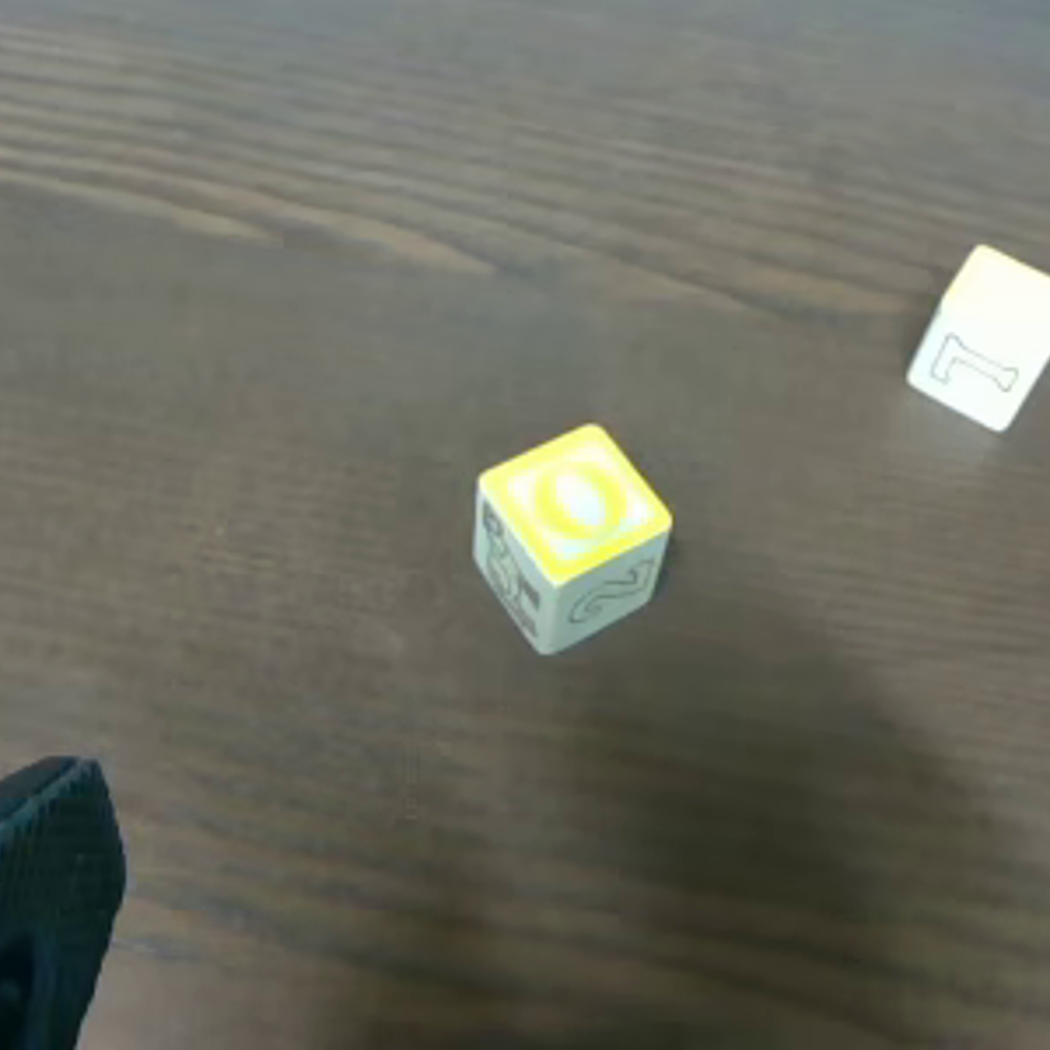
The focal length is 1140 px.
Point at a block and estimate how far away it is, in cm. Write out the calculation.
Position in the image: (575, 523)
Endpoints: (519, 458), (624, 615)
Size in the image = sqrt((624 - 519)**2 + (615 - 458)**2) = 189 px
Real size ~ 4.0 cm
Depth = focal length * real size / size in the image = 1140 * 4.0 / 189 = 24.1 cm
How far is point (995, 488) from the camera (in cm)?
28.7
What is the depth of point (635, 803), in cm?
22.1
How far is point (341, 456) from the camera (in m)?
0.265
